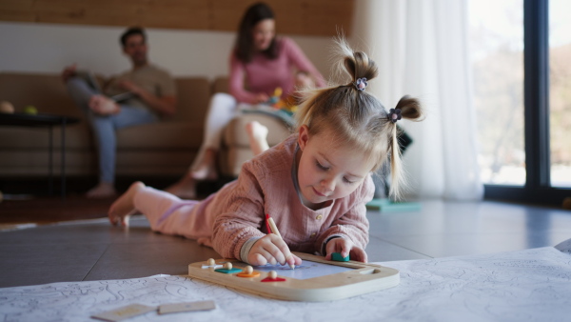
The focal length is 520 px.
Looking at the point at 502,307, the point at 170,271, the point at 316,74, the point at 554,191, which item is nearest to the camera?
the point at 502,307

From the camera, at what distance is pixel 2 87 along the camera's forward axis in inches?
140

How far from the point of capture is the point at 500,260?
1.05 m

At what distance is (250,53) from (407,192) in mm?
1226

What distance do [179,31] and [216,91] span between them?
0.61 metres

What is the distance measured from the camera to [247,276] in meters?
0.83

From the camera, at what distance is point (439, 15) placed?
2812 millimetres

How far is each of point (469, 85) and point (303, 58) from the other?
94 cm

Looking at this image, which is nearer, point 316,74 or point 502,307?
point 502,307

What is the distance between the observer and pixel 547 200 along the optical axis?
253cm

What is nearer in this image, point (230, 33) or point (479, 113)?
point (479, 113)

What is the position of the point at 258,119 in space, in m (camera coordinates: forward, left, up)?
(2.79, 0.14, 0.22)

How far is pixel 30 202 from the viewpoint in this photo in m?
2.72

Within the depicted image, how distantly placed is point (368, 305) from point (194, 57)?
3.63 metres

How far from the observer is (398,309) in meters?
0.71

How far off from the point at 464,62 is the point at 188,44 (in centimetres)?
222

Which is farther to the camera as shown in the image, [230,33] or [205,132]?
[230,33]

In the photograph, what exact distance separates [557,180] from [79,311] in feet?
7.94

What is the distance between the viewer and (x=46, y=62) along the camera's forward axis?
3.89 metres

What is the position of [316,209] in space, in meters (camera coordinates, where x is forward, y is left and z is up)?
(1.11, -0.07, -0.10)

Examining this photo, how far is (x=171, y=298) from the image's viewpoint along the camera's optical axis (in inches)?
29.3

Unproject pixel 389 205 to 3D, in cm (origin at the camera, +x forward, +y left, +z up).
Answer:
(223, -44, -19)

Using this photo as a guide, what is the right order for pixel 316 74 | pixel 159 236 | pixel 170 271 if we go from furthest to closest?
pixel 316 74, pixel 159 236, pixel 170 271
